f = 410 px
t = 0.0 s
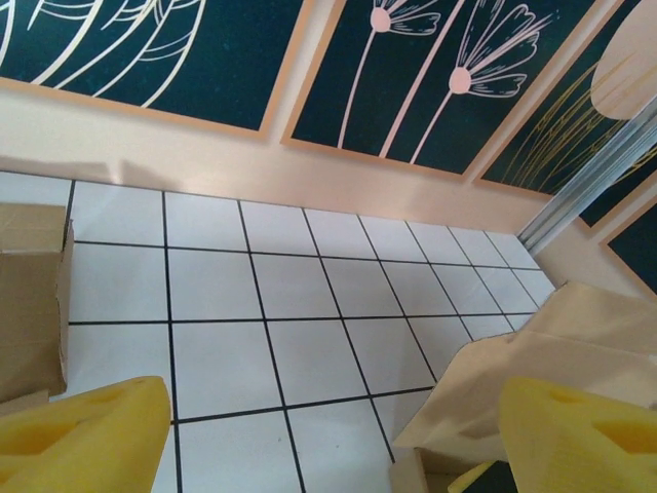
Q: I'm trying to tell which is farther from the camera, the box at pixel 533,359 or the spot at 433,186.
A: The spot at 433,186 is more distant.
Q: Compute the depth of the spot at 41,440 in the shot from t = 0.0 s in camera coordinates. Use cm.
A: That's 7.1 cm.
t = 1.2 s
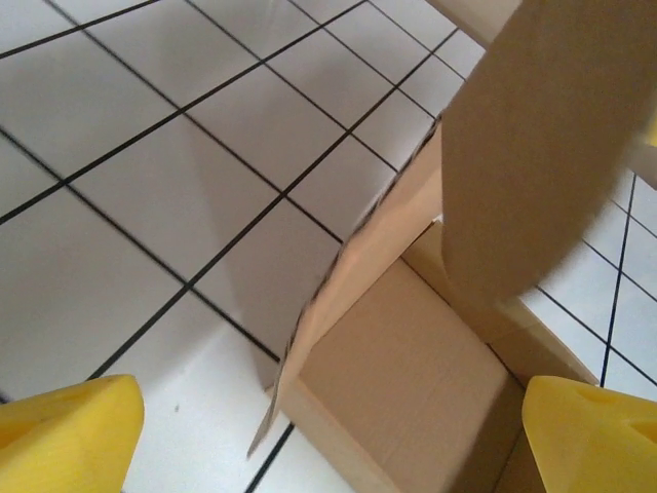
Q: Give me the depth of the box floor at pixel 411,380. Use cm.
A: It's about 27.4 cm away.
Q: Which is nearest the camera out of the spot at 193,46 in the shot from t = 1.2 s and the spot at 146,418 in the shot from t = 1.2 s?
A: The spot at 146,418 in the shot from t = 1.2 s is closest.
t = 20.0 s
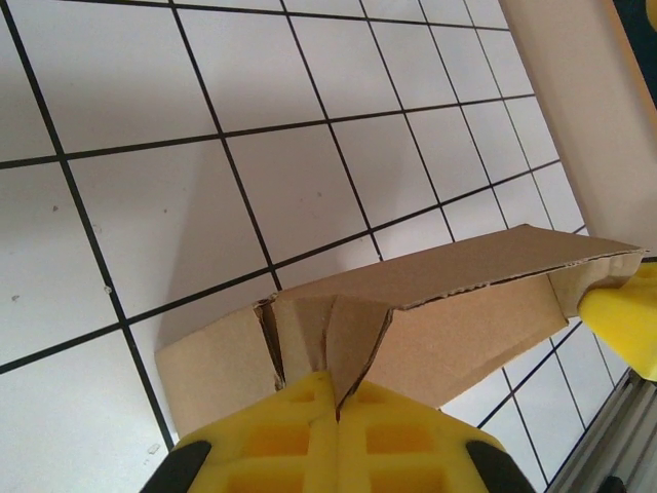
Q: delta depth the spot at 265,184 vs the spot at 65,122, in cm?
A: Roughly 6.5 cm farther from the camera.
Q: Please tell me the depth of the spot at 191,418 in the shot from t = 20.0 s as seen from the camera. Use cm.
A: Somewhere near 21.0 cm.
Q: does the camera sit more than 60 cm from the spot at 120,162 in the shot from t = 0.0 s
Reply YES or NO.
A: NO.
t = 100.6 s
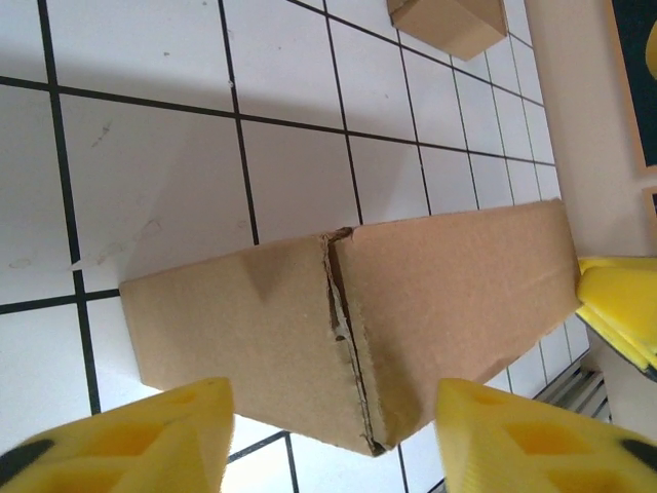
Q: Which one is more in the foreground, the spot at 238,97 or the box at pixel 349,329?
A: The box at pixel 349,329.
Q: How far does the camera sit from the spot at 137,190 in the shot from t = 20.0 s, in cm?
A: Depth: 24.6 cm.
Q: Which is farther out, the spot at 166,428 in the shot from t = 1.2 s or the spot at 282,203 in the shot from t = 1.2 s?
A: the spot at 282,203 in the shot from t = 1.2 s
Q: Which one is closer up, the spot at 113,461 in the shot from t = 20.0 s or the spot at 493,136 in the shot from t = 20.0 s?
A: The spot at 113,461 in the shot from t = 20.0 s is closer.
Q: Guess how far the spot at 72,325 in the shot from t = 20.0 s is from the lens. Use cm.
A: That's 21.3 cm.
